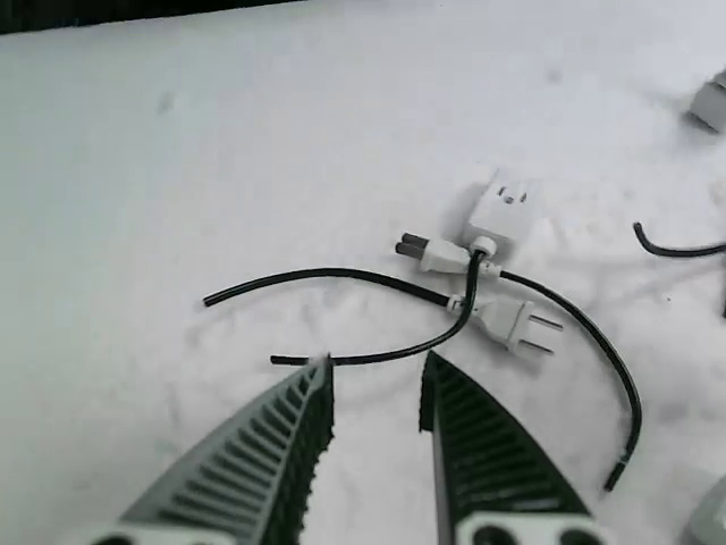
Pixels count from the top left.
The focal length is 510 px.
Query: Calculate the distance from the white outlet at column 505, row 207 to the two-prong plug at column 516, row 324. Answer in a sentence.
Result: The actual distance between the white outlet at column 505, row 207 and the two-prong plug at column 516, row 324 is close to 0.058 m.
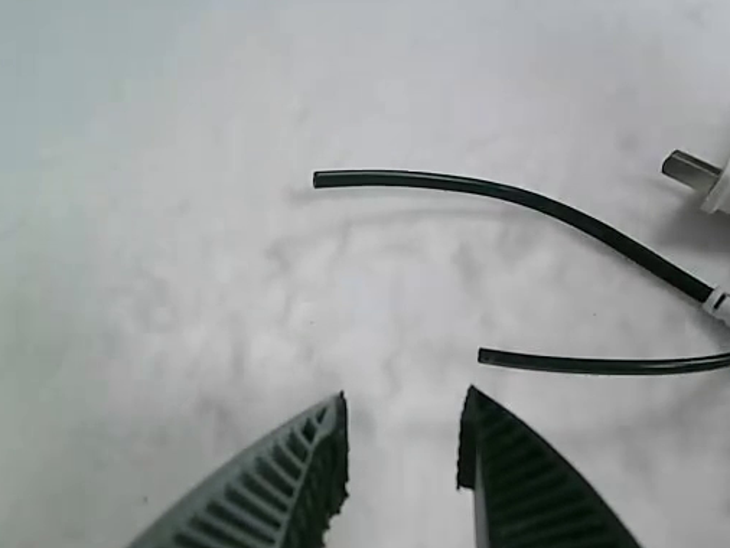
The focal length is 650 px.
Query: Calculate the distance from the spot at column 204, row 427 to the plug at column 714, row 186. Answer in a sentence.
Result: The actual distance between the spot at column 204, row 427 and the plug at column 714, row 186 is close to 0.142 m.
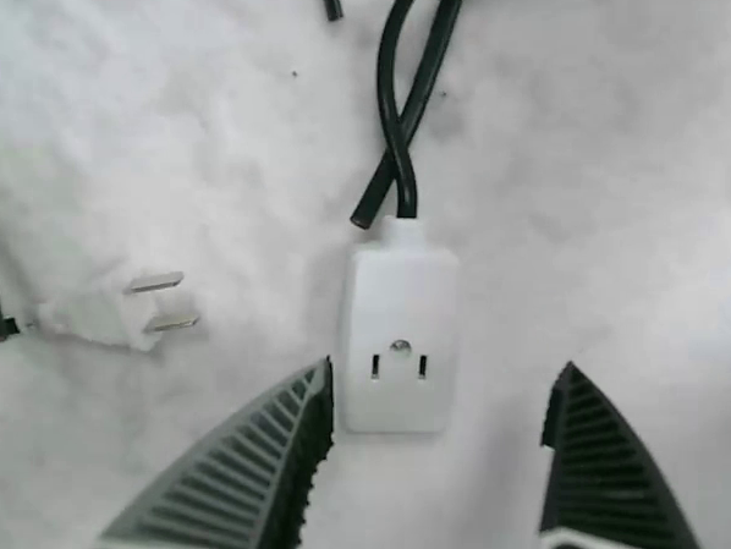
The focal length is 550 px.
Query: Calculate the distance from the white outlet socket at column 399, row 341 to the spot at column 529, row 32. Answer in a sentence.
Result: The actual distance between the white outlet socket at column 399, row 341 and the spot at column 529, row 32 is close to 0.077 m.
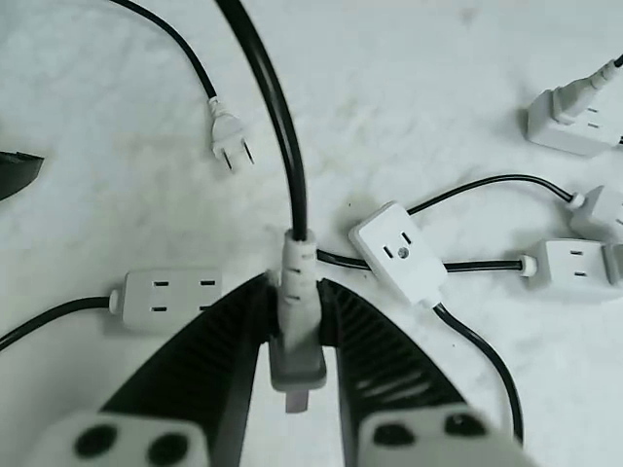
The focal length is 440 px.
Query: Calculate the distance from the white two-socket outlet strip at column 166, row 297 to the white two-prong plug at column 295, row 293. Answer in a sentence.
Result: The actual distance between the white two-socket outlet strip at column 166, row 297 and the white two-prong plug at column 295, row 293 is close to 0.113 m.
